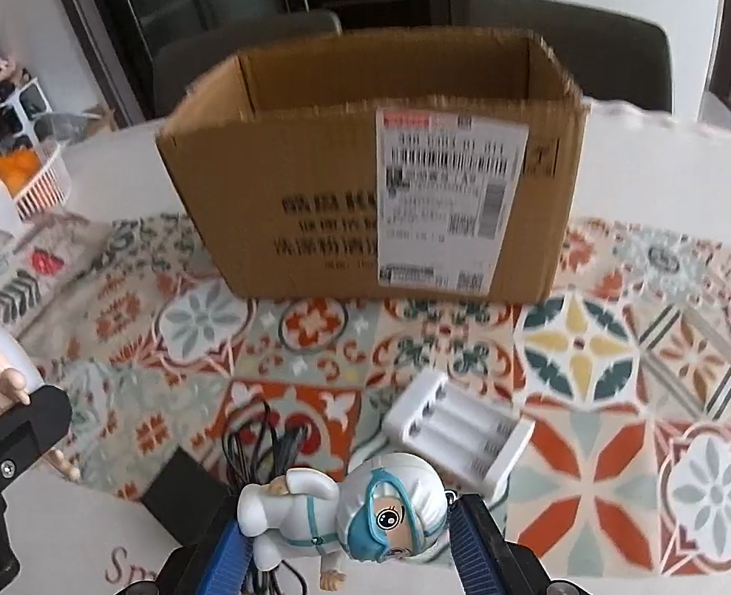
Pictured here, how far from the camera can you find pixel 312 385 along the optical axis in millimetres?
285

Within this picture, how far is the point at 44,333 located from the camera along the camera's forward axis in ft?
1.221

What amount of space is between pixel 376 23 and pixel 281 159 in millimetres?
3238

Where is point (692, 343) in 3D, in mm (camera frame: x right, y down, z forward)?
(237, 20, 269)

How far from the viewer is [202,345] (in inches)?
12.74

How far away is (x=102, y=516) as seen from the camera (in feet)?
0.780

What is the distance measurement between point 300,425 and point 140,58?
1.843 meters

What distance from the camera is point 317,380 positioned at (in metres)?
0.288

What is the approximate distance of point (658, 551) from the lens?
18.2 cm

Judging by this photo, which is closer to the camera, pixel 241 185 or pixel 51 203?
pixel 241 185

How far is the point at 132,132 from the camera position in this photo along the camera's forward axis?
0.690m

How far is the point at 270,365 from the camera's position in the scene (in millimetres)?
301

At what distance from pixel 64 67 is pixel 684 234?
6.766 feet

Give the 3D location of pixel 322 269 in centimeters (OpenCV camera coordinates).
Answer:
(-2.8, -1.9, 30.6)

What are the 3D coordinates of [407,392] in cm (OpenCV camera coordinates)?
(2.4, 5.3, 25.4)

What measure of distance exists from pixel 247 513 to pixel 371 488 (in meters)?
0.030

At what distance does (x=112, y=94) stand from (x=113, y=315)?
165.0cm

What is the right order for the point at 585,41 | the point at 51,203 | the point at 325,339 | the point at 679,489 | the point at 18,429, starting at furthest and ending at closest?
the point at 585,41 → the point at 51,203 → the point at 325,339 → the point at 679,489 → the point at 18,429

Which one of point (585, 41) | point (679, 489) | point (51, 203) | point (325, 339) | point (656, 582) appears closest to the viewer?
point (656, 582)

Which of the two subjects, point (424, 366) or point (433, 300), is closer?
point (424, 366)

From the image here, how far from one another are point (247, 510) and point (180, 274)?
32.9cm

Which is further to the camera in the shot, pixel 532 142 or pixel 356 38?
pixel 356 38

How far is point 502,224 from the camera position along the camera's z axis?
25.5 cm
